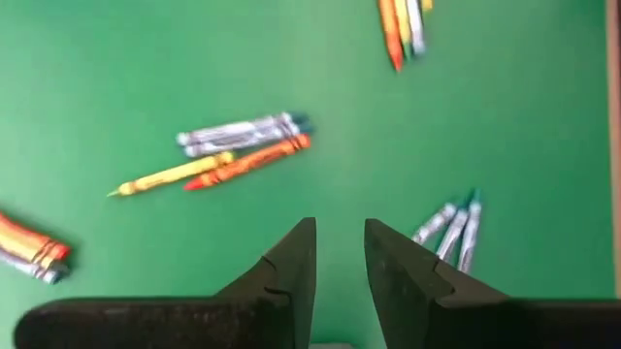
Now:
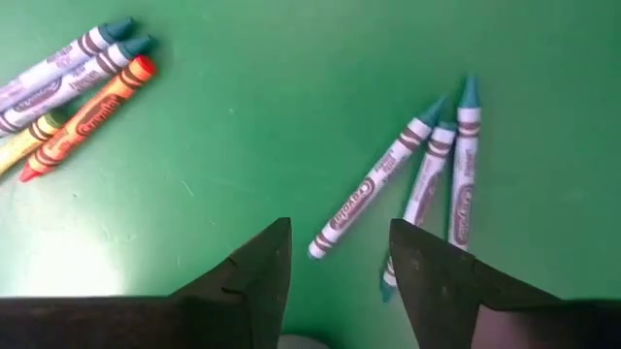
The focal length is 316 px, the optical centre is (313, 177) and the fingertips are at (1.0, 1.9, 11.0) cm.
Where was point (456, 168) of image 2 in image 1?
[465, 238]
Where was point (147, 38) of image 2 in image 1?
[311, 125]
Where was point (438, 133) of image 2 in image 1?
[458, 216]
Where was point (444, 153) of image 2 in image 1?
[460, 229]
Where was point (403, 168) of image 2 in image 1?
[435, 232]
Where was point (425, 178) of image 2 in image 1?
[449, 240]
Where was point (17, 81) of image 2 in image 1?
[225, 128]
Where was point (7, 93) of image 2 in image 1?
[213, 133]
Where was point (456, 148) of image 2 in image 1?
[466, 227]
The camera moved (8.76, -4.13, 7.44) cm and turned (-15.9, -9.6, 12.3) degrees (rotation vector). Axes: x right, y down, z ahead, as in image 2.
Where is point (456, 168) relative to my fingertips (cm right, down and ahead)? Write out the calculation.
In image 1: (465, 238)
Lens distortion: small
Corrected for the turn = (465, 238) rotated by (15.9, 9.6, -12.3) degrees = (537, 108)
Parallax in x = 537 − 456 = 81 px
Pixels from centre = 537 − 313 = 224 px
Depth = (focal length × move right − pixels from centre × move ahead) / parallax = (316 × 8.76 − 224 × 7.44) / 81 = (2768.16 − 1666.56) / 81 = 1101.6 / 81 = 13.6 cm
Right of the camera = (x − centre x) × depth / focal length = (456 − 313) × 13.6 / 316 = 6.2 cm
Down from the camera = (y − centre y) × depth / focal length = (168 − 177) × 13.6 / 316 = -0.4 cm
From the fingertips = (right, down, depth) − fingertips = (6.2, -0.4, 13.6) − (1.0, 1.9, 11.0) = (5.2, -2.3, 2.6) cm
Between the fingers? no
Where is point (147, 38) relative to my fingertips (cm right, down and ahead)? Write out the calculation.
In image 1: (311, 125)
Lens distortion: small
Corrected for the turn = (311, 125) rotated by (15.9, 9.6, -12.3) degrees = (344, 23)
Parallax in x = 344 − 147 = 197 px
Pixels from centre = 344 − 313 = 31 px
Depth = (focal length × move right − pixels from centre × move ahead) / parallax = (316 × 8.76 − 31 × 7.44) / 197 = (2768.16 − 230.64) / 197 = 2537.52 / 197 = 12.9 cm
Right of the camera ≈ -6.9 cm
Down from the camera ≈ -5.8 cm
From the fingertips = (right, down, depth) − fingertips = (-6.9, -5.8, 12.9) − (1.0, 1.9, 11.0) = (-7.9, -7.7, 1.9) cm
Between the fingers? no
